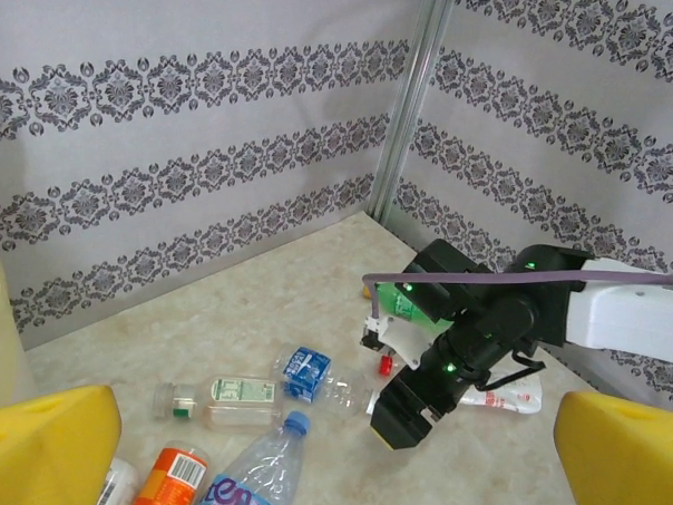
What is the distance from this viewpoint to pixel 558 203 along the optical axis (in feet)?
2.317

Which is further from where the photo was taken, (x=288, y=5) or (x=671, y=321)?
(x=288, y=5)

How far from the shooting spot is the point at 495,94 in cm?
71.9

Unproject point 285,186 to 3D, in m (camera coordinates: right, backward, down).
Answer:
(-0.089, -0.770, -0.115)

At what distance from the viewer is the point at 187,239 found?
0.683m

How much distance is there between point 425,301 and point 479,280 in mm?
73

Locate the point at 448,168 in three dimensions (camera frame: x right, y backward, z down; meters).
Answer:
(0.214, -0.837, -0.160)

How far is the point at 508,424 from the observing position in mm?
643

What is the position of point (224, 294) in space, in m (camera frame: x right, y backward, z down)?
(-0.188, -0.734, 0.071)

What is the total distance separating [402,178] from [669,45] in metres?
0.486

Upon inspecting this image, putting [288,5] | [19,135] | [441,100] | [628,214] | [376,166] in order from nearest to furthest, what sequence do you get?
[19,135] < [288,5] < [628,214] < [441,100] < [376,166]

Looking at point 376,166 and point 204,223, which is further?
point 376,166

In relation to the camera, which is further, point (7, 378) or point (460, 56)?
point (460, 56)

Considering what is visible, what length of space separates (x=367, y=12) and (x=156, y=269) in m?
0.507

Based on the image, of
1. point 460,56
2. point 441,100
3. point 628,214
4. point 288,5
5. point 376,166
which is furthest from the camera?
point 376,166

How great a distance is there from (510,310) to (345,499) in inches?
12.95

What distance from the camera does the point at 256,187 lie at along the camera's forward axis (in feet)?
2.368

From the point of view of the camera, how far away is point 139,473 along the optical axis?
0.505 m

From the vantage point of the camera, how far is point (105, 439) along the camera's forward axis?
8.9 cm

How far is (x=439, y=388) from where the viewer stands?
0.447 m

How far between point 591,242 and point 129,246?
70.0 cm

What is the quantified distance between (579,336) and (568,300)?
2.9 centimetres

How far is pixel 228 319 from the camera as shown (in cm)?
69.9
